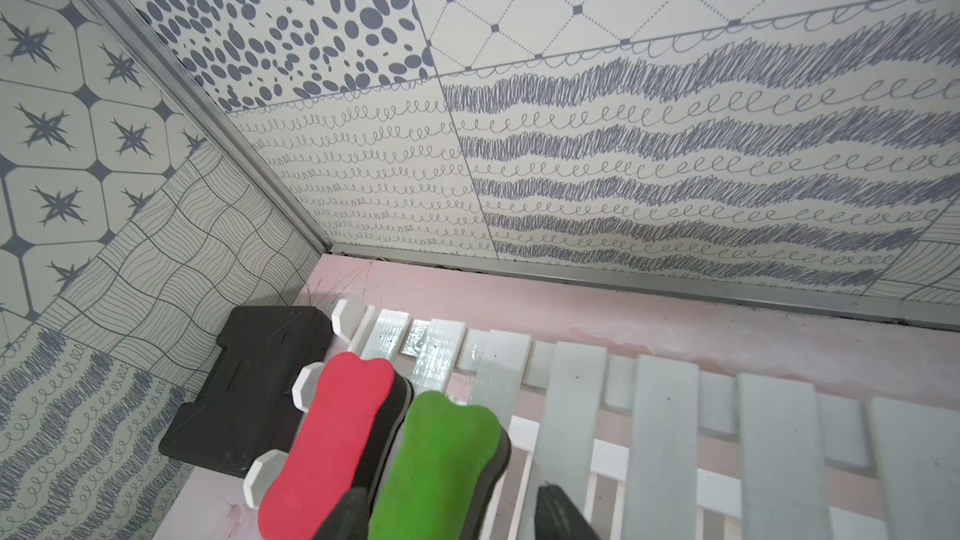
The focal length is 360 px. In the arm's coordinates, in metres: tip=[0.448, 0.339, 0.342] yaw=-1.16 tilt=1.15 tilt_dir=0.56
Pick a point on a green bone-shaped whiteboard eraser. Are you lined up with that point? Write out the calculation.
Green bone-shaped whiteboard eraser: at (440, 432)
Spot straight below the gripper: (468, 518)
Gap right in the picture: about -0.009 m
Gap up in the picture: about 0.025 m
Picture right, in the arm's axes = (cos(yaw), sin(yaw)) = (cos(-1.16), sin(-1.16)) = (0.399, -0.917)
Picture up, in the arm's axes = (-sin(yaw), cos(yaw)) = (0.917, 0.399)
Move = gap right * picture right + gap up * picture up = -0.009 * (0.399, -0.917) + 0.025 * (0.917, 0.399) = (0.019, 0.018) m
Target = tip + move = (0.448, 0.339) + (0.019, 0.018) = (0.467, 0.357) m
Length of the move = sqrt(0.019^2 + 0.018^2) = 0.026 m
Lined up (within 0.02 m)? 0.026 >= 0.02, so no
